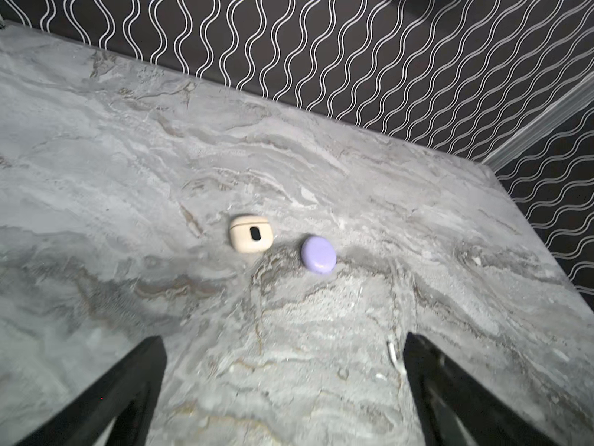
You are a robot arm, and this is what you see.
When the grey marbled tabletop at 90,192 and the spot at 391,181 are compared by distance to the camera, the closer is the grey marbled tabletop at 90,192.
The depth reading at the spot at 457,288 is 0.438 m.
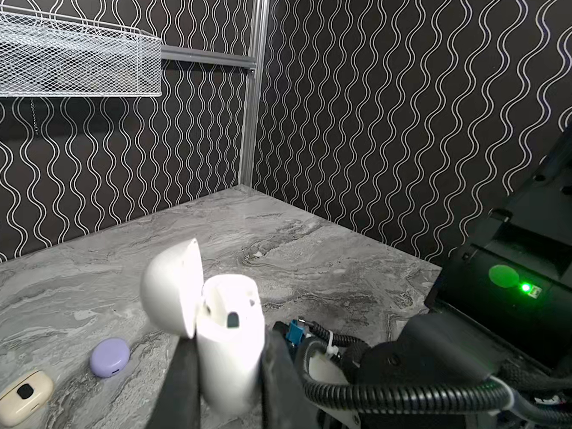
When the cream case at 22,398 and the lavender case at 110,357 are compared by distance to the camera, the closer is the cream case.
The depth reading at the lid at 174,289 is 0.080 m.
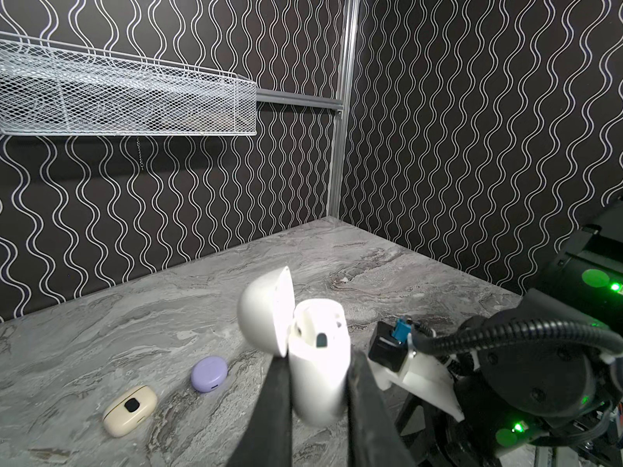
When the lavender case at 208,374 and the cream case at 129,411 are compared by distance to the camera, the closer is the cream case.
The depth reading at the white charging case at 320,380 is 0.080 m.
